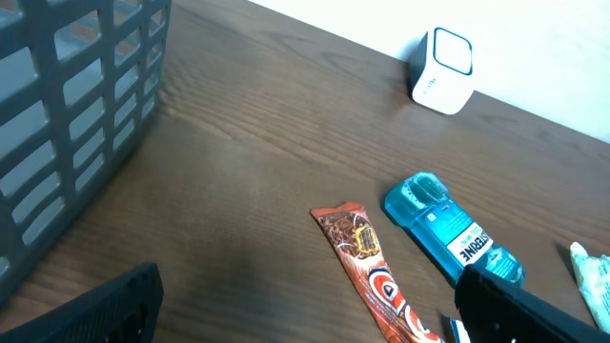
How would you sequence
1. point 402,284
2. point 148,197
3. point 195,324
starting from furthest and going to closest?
point 402,284 > point 148,197 > point 195,324

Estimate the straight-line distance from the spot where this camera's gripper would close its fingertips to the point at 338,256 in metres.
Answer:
0.170

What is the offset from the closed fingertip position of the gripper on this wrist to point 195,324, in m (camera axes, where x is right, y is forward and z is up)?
(-0.070, 0.102, -0.064)

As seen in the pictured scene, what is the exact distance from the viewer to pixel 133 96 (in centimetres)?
21.1

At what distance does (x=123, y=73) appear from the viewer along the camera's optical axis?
16.7 cm

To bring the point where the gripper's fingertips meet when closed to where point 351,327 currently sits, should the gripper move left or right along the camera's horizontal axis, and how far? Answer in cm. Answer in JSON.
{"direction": "right", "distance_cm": 3.4}

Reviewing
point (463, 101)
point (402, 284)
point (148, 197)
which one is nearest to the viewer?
point (148, 197)

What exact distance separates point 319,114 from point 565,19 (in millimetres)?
489

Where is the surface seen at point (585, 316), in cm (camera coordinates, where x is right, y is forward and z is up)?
(29.0, 31.9, -15.0)

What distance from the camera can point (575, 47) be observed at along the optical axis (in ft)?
1.826

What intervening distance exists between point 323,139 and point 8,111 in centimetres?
28.1

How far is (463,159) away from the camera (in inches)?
17.14

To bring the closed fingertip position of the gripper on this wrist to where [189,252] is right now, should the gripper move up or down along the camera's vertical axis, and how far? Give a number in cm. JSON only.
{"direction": "down", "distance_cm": 2.5}

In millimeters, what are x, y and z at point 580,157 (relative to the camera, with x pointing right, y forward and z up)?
(525, 586, 28)

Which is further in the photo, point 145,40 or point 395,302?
point 395,302

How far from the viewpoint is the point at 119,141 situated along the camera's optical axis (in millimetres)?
208

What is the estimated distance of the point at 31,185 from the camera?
13.5cm

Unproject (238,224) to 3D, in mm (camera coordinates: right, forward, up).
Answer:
(-56, 252, -42)

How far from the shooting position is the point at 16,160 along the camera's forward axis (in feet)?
0.387

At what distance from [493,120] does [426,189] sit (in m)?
0.351

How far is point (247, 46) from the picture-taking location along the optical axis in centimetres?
43.0

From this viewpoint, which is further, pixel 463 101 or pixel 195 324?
pixel 463 101

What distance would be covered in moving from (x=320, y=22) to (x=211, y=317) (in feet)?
1.697

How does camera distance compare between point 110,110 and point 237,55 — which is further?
point 237,55

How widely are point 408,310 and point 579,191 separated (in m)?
0.448

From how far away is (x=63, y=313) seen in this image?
6.4cm

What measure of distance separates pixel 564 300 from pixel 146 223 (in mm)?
414
